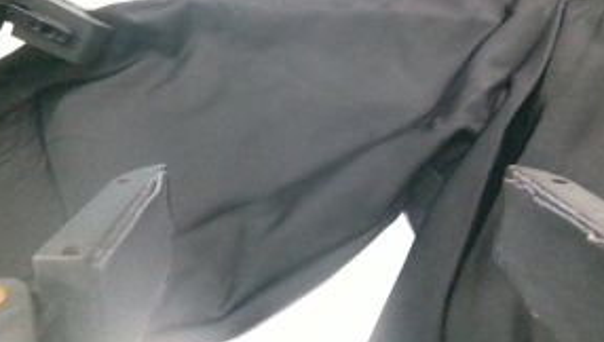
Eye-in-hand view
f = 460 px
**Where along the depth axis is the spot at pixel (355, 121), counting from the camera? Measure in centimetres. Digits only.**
20.7

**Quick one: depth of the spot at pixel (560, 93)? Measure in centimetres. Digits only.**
21.0

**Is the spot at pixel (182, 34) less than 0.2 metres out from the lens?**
no

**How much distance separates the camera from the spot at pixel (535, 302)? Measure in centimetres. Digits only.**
8.7

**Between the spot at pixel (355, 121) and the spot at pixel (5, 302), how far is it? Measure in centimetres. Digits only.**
16.4

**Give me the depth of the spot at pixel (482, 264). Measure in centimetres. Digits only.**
16.2

